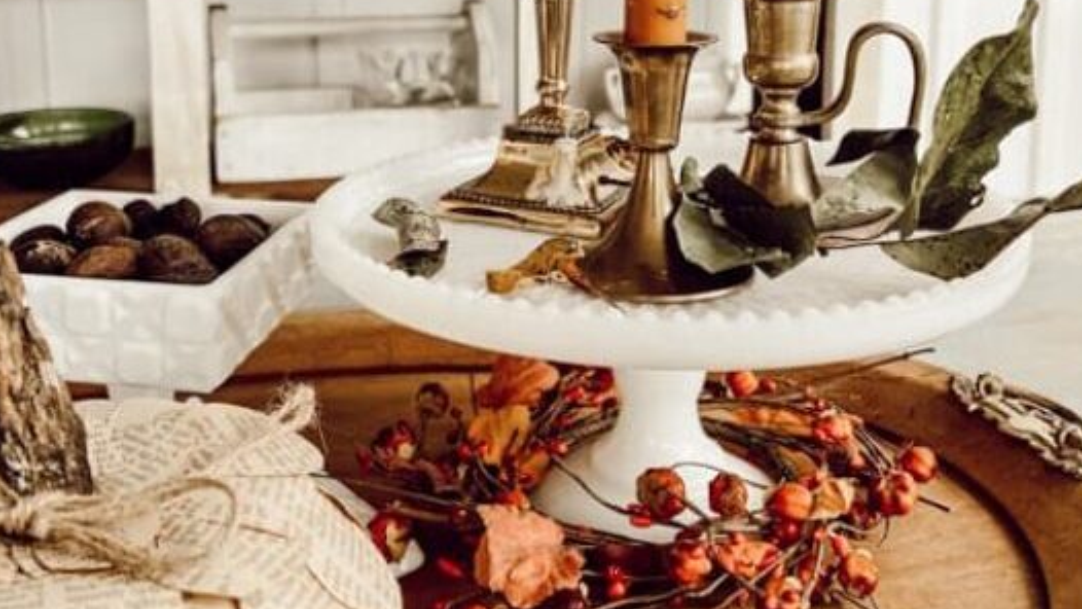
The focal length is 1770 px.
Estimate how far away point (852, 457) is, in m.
0.738
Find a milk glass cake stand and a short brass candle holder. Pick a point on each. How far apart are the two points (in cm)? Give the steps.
Milk glass cake stand: at (638, 334), depth ≈ 63.1 cm
Short brass candle holder: at (653, 182), depth ≈ 70.1 cm
Gap in the image plane ≈ 5.2 cm
Depth gap = 70.1 − 63.1 = 7.0 cm
Total distance = √(gap in the image plane² + depth gap²) = √(5.2² + 7.0²) = 8.7 cm
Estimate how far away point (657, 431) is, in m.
0.734
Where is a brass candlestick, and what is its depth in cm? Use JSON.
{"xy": [552, 128], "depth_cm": 84.0}
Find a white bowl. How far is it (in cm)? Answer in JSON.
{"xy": [155, 311], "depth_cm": 75.2}
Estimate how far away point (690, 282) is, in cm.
67.5
